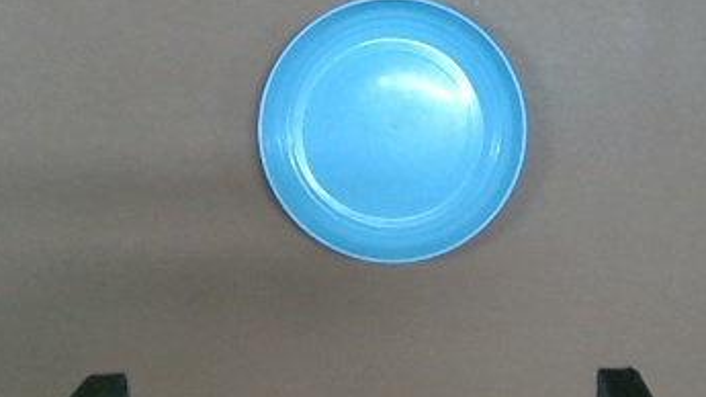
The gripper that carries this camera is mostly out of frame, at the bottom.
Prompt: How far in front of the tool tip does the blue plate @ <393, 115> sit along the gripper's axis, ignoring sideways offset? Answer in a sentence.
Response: Along the gripper's pointing direction, the blue plate @ <393, 115> lies ahead of the fingertips by 44.1 centimeters.

